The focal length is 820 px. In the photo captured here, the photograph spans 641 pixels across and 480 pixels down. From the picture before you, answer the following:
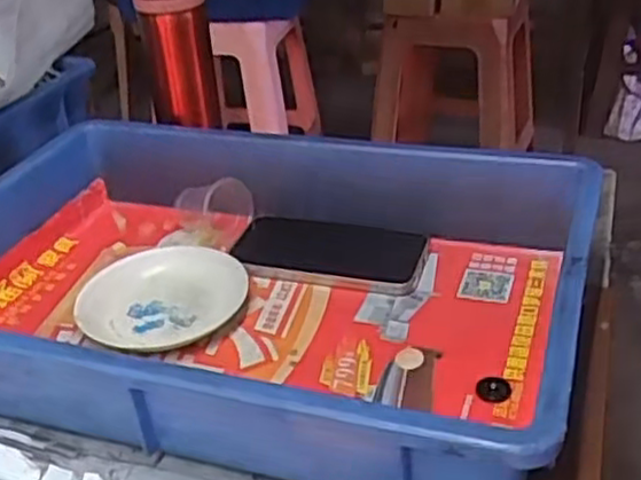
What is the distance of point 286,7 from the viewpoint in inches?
69.63

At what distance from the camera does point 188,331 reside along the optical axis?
54.9 centimetres

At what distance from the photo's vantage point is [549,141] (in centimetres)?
203.2

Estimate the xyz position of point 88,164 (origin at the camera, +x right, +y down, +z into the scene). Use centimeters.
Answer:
(-19.9, -6.5, 69.8)

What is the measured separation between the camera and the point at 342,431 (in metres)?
0.389

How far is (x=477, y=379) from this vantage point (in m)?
0.491

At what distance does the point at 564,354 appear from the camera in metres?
0.400

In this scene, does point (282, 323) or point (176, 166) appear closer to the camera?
point (282, 323)

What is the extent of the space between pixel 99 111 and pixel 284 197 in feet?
6.437

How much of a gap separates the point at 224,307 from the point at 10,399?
0.150 meters

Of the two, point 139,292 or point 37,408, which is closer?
point 37,408

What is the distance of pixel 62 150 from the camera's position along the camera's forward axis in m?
0.667

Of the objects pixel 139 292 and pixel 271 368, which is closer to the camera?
pixel 271 368

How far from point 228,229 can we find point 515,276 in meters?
0.226

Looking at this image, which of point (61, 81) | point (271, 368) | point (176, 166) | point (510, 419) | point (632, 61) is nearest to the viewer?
point (510, 419)

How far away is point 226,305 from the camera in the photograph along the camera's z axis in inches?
22.37

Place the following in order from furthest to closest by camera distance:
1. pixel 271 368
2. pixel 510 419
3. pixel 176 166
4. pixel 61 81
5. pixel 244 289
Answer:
1. pixel 61 81
2. pixel 176 166
3. pixel 244 289
4. pixel 271 368
5. pixel 510 419

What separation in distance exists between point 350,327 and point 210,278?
11.1 cm

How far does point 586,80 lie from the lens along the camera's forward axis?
1.980 metres

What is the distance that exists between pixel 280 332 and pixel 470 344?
0.413ft

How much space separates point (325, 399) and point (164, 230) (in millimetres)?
329

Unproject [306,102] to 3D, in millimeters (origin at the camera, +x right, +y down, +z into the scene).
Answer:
(-34, -340, 2018)

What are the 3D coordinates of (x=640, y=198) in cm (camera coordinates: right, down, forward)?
(63.5, -8.2, 162.7)
